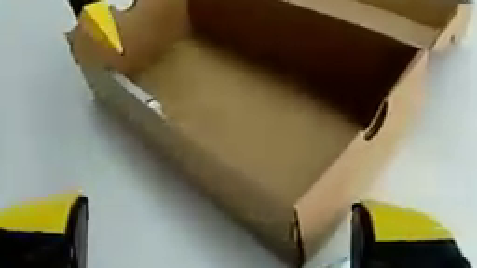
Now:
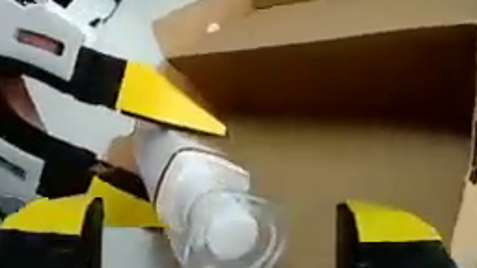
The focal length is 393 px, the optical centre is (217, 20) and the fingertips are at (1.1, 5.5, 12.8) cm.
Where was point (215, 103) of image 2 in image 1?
[191, 13]
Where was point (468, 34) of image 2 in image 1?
[407, 52]
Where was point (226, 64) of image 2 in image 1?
out of view
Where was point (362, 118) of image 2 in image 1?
[291, 75]
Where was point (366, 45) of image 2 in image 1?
[335, 24]
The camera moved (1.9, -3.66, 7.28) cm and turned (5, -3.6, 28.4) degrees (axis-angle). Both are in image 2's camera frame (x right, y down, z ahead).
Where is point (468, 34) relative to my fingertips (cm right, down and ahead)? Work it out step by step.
Same point in image 1: (407, 52)
Lens distortion: too large to triangulate
Estimated depth: about 18.1 cm
Right of the camera: about 13.5 cm
Down from the camera: about 0.8 cm
From the fingertips = (right, down, depth) - fingertips = (13.5, 0.8, 18.1) - (1.1, 5.5, 12.8) = (12.4, -4.7, 5.3) cm
Would closing now pinch that exact spot? no
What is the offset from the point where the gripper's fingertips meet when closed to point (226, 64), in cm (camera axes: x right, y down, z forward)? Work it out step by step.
Same point in image 1: out of view, so can't triangulate
Estimated depth: about 32.7 cm
Right of the camera = (x - centre x) * depth / focal length = (226 - 217) * 32.7 / 393 = 0.7 cm
Down from the camera = (y - centre y) * depth / focal length = (64 - 20) * 32.7 / 393 = 3.7 cm
From the fingertips = (right, down, depth) - fingertips = (0.7, 3.7, 32.7) - (1.1, 5.5, 12.8) = (-0.4, -1.8, 19.9) cm
Would closing now pinch that exact spot? no
